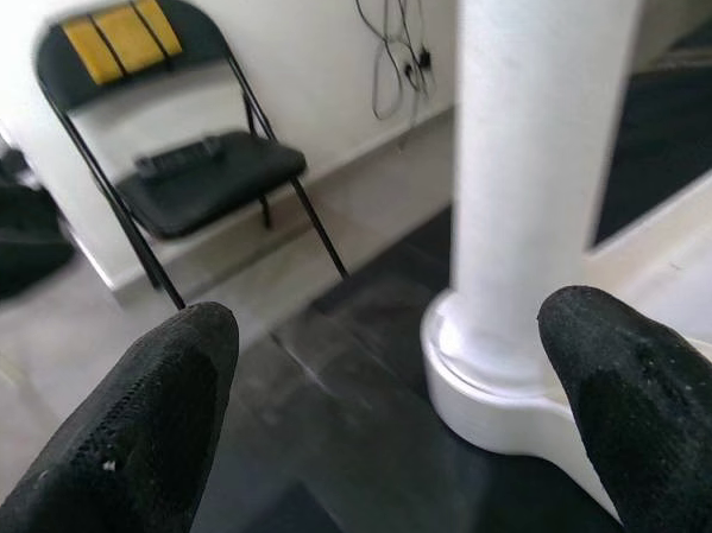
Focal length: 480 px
What distance is pixel (178, 373) from the camera at?
3.0 inches

In this picture, how far from the camera is pixel (682, 363)?
2.7 inches

Find the folding chair. Give the pixel, then the depth in inches. Write NOT_FOUND for anything that's not in the picture.
(200, 154), 42.9 inches

